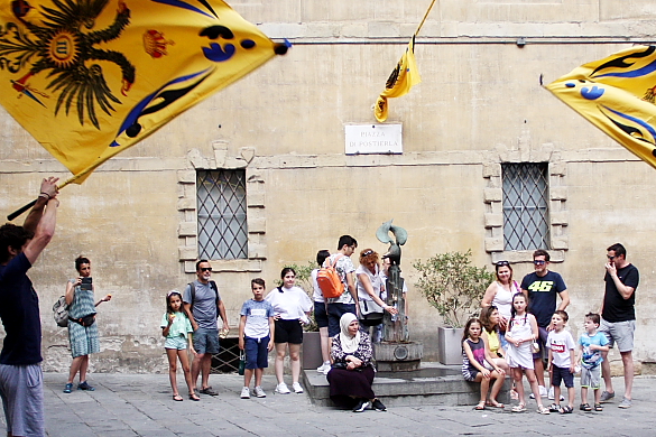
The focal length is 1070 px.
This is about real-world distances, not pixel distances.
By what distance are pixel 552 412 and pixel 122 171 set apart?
732cm

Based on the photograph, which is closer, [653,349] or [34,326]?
[34,326]

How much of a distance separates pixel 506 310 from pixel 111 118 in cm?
745

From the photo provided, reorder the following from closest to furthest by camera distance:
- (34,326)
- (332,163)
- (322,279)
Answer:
(34,326)
(322,279)
(332,163)

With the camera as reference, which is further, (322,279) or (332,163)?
(332,163)

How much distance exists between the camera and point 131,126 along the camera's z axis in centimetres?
719

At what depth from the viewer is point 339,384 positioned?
12216 millimetres

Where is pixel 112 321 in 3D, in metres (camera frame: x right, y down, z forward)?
(-3.16, 1.51, 15.75)

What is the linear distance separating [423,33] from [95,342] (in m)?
6.76

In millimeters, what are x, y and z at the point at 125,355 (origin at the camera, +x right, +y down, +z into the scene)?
(-2979, 2018, 15744)

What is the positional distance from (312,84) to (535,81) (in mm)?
3423

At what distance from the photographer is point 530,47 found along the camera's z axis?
1651cm

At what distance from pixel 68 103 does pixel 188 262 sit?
8767 mm

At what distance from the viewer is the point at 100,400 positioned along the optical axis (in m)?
12.9

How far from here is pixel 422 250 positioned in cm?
1620

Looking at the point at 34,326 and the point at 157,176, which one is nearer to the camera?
the point at 34,326

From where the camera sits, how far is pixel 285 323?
45.9 feet

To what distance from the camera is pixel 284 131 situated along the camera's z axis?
16.2 metres

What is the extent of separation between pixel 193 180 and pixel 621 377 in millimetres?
7121

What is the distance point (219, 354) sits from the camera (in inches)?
629

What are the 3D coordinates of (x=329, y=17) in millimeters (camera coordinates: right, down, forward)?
(19, -3025, 16310)

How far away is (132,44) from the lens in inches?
285

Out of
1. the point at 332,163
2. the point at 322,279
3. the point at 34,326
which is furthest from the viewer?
the point at 332,163
